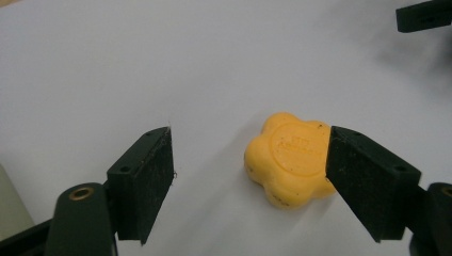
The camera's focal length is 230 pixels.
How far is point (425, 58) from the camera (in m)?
0.248
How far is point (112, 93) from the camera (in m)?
0.211
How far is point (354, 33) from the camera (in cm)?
26.7
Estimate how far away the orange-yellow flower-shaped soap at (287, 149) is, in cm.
15.6
